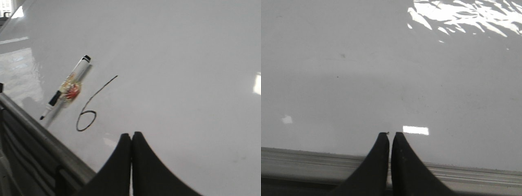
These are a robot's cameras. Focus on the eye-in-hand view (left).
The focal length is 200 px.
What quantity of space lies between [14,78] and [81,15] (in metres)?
0.254

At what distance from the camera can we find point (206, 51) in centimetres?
27.9

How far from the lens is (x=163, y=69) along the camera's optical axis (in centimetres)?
30.7

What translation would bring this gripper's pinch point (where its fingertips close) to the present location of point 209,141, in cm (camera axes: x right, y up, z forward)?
(8.4, -2.1, 10.5)

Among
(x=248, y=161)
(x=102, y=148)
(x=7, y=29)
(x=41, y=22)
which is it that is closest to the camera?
(x=248, y=161)

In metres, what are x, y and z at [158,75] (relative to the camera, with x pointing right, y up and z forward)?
(0.040, 0.027, 0.305)

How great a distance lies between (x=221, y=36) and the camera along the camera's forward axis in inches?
10.89

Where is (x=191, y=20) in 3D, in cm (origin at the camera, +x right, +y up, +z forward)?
(9.4, 11.5, 31.7)

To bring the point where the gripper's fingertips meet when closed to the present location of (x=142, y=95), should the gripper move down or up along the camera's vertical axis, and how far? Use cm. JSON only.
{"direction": "up", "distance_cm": 2.9}

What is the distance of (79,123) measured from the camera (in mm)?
340

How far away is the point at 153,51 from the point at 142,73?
45 mm

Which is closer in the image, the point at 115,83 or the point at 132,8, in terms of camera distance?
the point at 115,83

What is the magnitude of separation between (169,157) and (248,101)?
0.356ft

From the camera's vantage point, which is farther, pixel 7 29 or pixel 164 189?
pixel 7 29

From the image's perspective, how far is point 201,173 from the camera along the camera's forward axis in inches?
8.31

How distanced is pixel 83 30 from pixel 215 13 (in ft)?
0.983

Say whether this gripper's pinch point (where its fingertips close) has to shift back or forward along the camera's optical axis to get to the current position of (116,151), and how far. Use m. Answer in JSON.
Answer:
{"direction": "back", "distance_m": 0.027}

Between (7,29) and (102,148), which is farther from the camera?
(7,29)

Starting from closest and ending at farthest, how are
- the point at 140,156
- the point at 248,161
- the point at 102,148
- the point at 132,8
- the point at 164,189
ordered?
the point at 164,189, the point at 140,156, the point at 248,161, the point at 102,148, the point at 132,8

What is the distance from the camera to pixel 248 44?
25.1cm

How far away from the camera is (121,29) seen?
1.338 feet

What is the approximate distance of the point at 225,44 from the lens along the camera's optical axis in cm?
26.7

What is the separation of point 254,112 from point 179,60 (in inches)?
4.88

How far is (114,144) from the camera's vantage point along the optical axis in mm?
288

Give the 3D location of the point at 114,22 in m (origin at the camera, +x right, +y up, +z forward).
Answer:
(-0.038, 0.152, 0.430)

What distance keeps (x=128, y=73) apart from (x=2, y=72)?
0.472 meters

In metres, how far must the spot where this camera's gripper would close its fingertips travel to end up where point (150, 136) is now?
0.152
